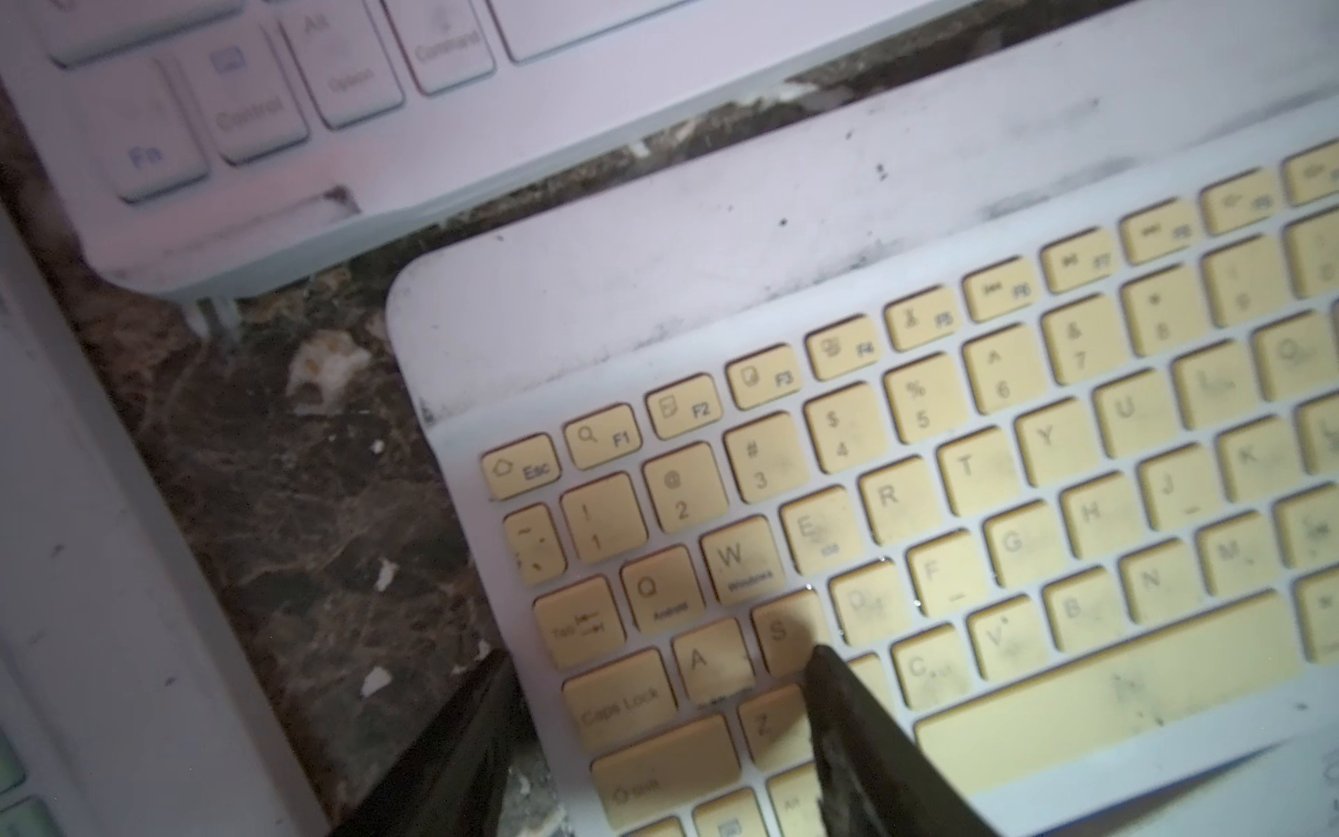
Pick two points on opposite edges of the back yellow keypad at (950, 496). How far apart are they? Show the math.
Physical size ≈ 10.1 cm
Edges: (883, 273), (1034, 772)
Apparent size = √((1034 - 883)² + (772 - 273)²) = 521 px
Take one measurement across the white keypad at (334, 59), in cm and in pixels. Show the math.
Physical size ≈ 1.4 cm
Edges: (303, 74), (379, 40)
Apparent size = √((379 - 303)² + (74 - 40)²) = 83 px
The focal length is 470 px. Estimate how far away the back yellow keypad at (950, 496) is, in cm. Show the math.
Distance = focal length · physical size / apparent size = 470 · 10.1 / 521 = 9.1 cm
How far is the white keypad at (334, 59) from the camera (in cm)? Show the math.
Distance = focal length · physical size / apparent size = 470 · 1.4 / 83 = 7.9 cm
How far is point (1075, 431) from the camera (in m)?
0.093
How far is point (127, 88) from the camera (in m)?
0.077
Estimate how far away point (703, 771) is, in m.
0.091
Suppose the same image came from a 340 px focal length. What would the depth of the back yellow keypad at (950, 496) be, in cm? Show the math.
Distance = focal length · physical size / apparent size = 340 · 10.1 / 521 = 6.6 cm
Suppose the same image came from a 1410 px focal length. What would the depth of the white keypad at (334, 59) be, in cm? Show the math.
Distance = focal length · physical size / apparent size = 1410 · 1.4 / 83 = 23.8 cm
